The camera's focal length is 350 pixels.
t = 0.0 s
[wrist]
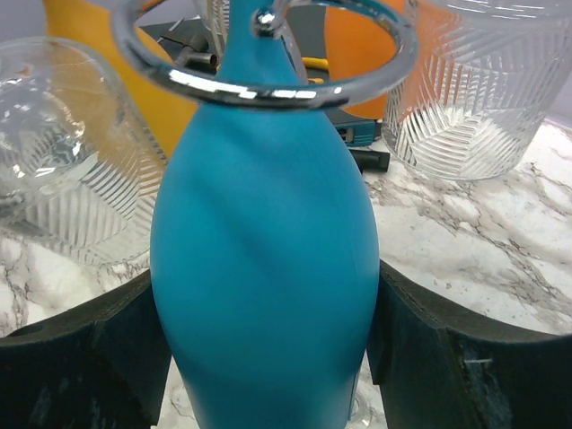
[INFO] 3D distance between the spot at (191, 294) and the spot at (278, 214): 0.029 m.
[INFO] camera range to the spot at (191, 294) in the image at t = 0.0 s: 0.083 m.
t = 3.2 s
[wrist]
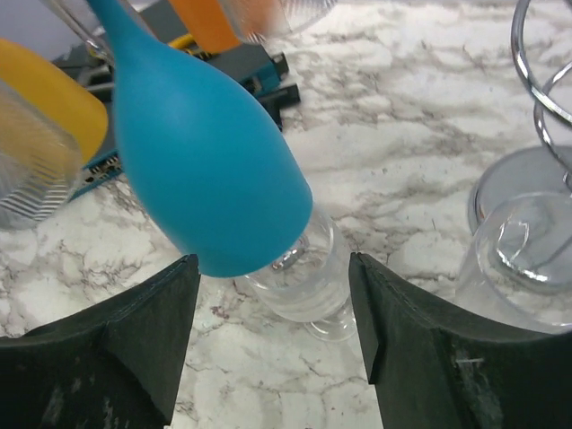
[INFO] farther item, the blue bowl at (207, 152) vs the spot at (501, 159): The spot at (501, 159).
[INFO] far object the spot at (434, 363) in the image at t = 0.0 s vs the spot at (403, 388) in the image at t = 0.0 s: The spot at (403, 388) in the image at t = 0.0 s.
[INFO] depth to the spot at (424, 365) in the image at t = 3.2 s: 0.068 m.
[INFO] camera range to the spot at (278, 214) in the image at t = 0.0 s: 0.076 m.
